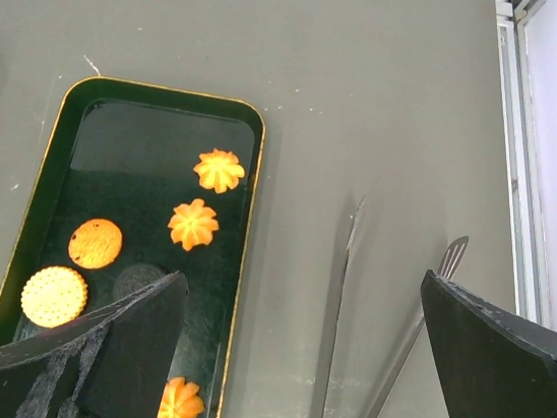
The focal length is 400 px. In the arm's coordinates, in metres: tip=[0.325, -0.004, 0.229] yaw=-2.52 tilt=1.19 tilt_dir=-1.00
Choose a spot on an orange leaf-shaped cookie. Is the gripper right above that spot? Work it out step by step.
Orange leaf-shaped cookie: pixel (182, 405)
Going straight down, the gripper lands at: (271, 326)
Offset right in the image ≈ -0.068 m
Offset up in the image ≈ -0.063 m
Image right, in the arm's axes = (cos(yaw), sin(yaw)) = (cos(-2.52), sin(-2.52)) = (-0.813, -0.582)
Image up, in the arm's axes = (-sin(yaw), cos(yaw)) = (0.582, -0.813)
Move = offset right × image right + offset up × image up = -0.068 × (-0.813, -0.582) + (-0.063) × (0.582, -0.813) = (0.019, 0.091) m
New position = tip + move = (0.325, -0.004) + (0.019, 0.091) = (0.344, 0.087) m
Distance to move = √(0.019² + 0.091²) = 0.093 m
Lined up (within 0.02 m)? 0.093 ≥ 0.02, so no
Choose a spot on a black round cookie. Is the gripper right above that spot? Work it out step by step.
Black round cookie: pixel (136, 276)
Going straight down, the gripper lands at: (271, 326)
Offset right in the image ≈ -0.114 m
Offset up in the image ≈ 0.038 m
Image right, in the arm's axes = (cos(yaw), sin(yaw)) = (cos(-2.52), sin(-2.52)) = (-0.813, -0.582)
Image up, in the arm's axes = (-sin(yaw), cos(yaw)) = (0.582, -0.813)
Move = offset right × image right + offset up × image up = -0.114 × (-0.813, -0.582) + 0.038 × (0.582, -0.813) = (0.115, 0.035) m
New position = tip + move = (0.325, -0.004) + (0.115, 0.035) = (0.440, 0.031) m
Distance to move = √(0.115² + 0.035²) = 0.120 m
Lined up (within 0.02 m)? 0.120 ≥ 0.02, so no
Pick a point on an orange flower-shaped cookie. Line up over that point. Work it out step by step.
Orange flower-shaped cookie: pixel (220, 171)
Going straight down, the gripper lands at: (271, 326)
Offset right in the image ≈ -0.054 m
Offset up in the image ≈ 0.137 m
Image right, in the arm's axes = (cos(yaw), sin(yaw)) = (cos(-2.52), sin(-2.52)) = (-0.813, -0.582)
Image up, in the arm's axes = (-sin(yaw), cos(yaw)) = (0.582, -0.813)
Move = offset right × image right + offset up × image up = -0.054 × (-0.813, -0.582) + 0.137 × (0.582, -0.813) = (0.124, -0.080) m
New position = tip + move = (0.325, -0.004) + (0.124, -0.080) = (0.449, -0.084) m
Distance to move = √(0.124² + (-0.080)²) = 0.148 m
Lined up already (within 0.02 m)? 0.148 ≥ 0.02, so no
